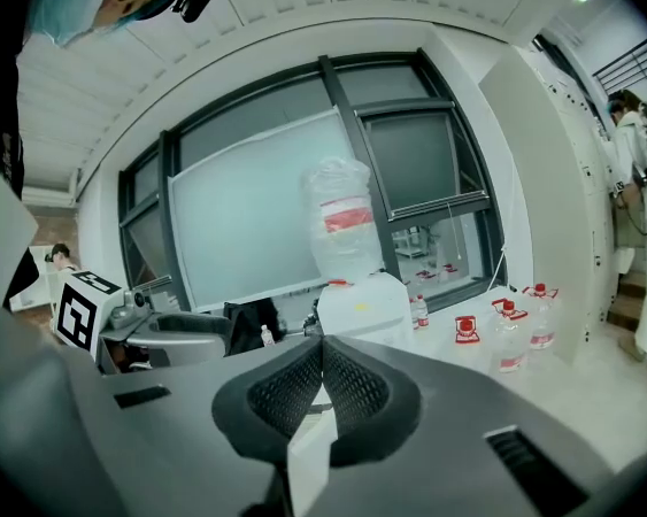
The surface at (431, 208) — depth, in feet? Spell it out.
=> four feet
distance from the surface at (192, 201) to the surface at (314, 172), in feet? Spell it out.
=> five feet
how far away is the surface at (201, 131) from the camera in this shot
In feet, please. Spell it out.
=> four feet
I want to know how far the surface at (284, 276) is from the camera. In feet, please. Spell it out.
=> four feet
i need the depth for the surface at (314, 172)
In feet, please. Spell it out.
=> two feet
Give an estimate of the distance between the surface at (284, 276) and the surface at (201, 131). In feet, please. Spell it out.
=> six feet
